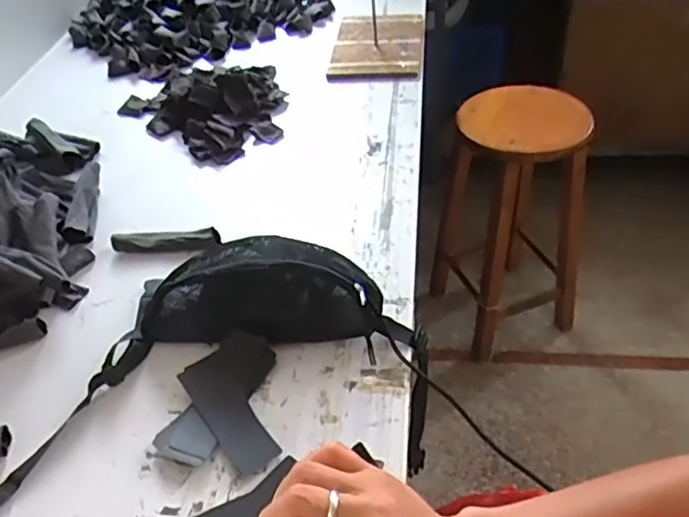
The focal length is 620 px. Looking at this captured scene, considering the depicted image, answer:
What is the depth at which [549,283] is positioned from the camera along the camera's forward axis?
1.921 m

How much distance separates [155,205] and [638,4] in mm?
1426

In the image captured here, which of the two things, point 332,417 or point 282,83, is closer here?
point 332,417

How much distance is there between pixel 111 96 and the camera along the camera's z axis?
48.04 inches

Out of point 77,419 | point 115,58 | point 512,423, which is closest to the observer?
point 77,419

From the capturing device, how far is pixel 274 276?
722 millimetres

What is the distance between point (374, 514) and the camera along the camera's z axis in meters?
0.335

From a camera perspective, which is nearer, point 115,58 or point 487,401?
point 115,58

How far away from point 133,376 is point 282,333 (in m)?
0.177

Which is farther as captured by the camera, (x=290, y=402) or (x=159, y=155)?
(x=159, y=155)

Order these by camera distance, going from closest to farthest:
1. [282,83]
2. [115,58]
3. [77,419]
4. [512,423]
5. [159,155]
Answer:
[77,419] → [159,155] → [282,83] → [115,58] → [512,423]

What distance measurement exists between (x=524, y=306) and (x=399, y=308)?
1.026 meters

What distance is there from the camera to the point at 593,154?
201.7 centimetres

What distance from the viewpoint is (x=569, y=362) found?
5.244ft

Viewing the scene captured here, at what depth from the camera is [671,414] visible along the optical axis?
1612 millimetres

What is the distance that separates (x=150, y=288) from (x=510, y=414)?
103.8 centimetres

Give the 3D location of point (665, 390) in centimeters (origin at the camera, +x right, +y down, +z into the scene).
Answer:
(81.7, 33.6, 158.6)

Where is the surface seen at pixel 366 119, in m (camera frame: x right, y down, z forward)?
(0.040, -0.249, 1.101)

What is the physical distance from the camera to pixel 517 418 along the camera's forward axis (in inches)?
60.08

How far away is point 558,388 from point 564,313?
197 millimetres

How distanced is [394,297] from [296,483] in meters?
0.440

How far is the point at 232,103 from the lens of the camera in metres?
1.093

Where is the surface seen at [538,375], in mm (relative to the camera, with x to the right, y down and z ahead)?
(504, 303, 1608)
